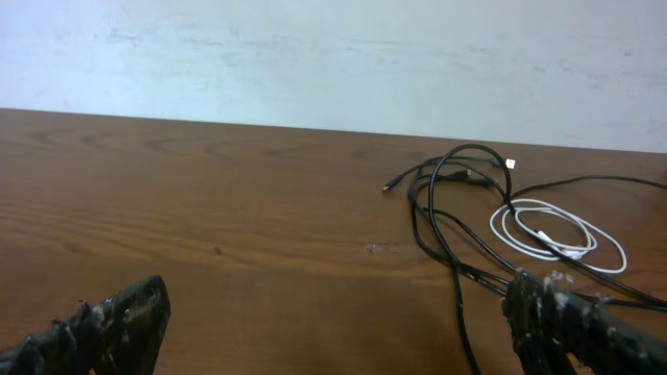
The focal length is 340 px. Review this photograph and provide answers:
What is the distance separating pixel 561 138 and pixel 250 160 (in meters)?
0.514

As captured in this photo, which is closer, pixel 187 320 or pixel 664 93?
pixel 187 320

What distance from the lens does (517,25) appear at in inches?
19.14

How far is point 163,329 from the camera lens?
9.2 cm

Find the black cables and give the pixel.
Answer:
(435,225)

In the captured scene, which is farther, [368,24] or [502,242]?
[368,24]

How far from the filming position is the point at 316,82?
55.2 centimetres

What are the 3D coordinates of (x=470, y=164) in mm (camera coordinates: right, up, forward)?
(216, 34, 520)

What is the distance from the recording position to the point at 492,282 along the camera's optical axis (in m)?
0.317

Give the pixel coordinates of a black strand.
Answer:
(460, 314)

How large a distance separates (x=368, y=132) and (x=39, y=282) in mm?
473

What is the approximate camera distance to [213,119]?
1.985 ft

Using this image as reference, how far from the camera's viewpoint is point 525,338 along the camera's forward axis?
0.283 feet

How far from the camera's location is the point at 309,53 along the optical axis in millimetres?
531

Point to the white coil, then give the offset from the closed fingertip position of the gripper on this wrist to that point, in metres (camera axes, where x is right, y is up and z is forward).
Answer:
(558,234), offset (0.260, -0.021, 0.287)

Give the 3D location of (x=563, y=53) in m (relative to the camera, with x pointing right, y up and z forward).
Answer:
(0.348, 0.198, 0.501)

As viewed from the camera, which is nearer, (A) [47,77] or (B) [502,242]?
(B) [502,242]

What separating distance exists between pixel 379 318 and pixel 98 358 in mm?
243

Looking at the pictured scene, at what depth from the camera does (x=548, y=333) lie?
0.257 feet

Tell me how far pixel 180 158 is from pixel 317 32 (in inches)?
11.01
